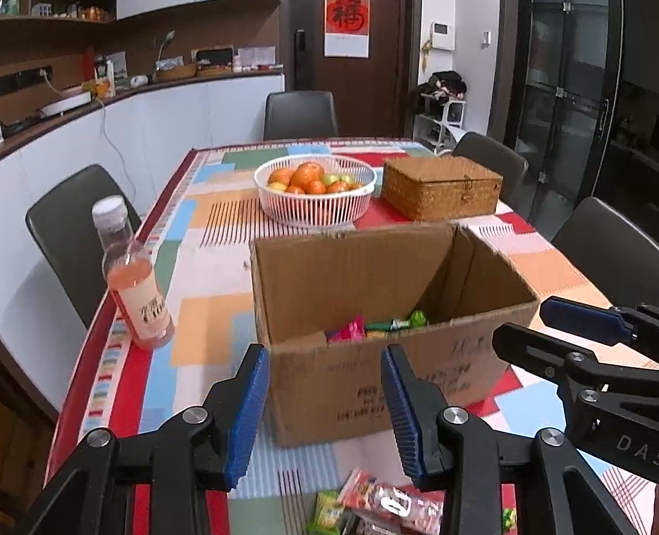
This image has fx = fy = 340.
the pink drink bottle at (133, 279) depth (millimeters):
332
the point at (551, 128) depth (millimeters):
1424
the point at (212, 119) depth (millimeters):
1798
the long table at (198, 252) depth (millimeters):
568
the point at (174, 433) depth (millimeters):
69
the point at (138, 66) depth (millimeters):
1690
